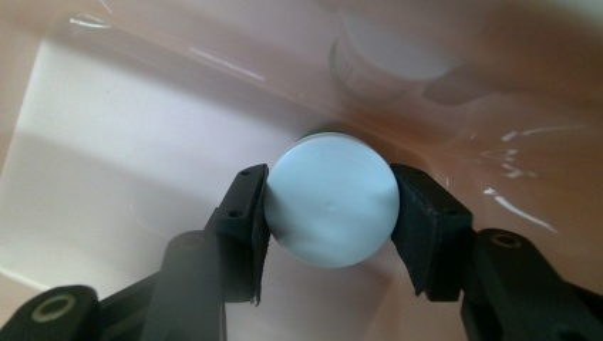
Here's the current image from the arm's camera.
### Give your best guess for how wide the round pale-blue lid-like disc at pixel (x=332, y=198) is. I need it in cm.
My estimate is 3.8 cm.

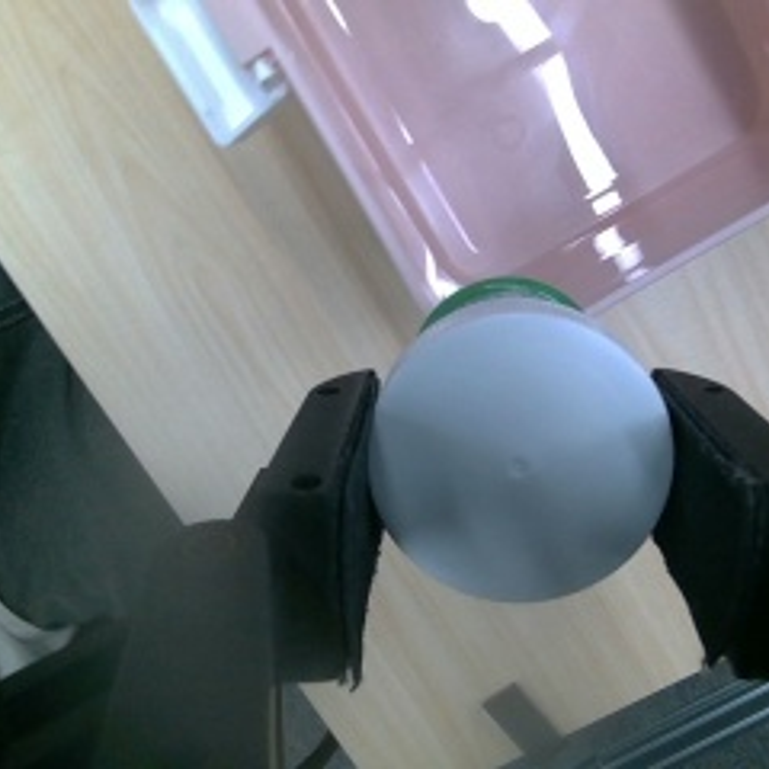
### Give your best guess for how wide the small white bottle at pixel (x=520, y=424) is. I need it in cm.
My estimate is 3.9 cm.

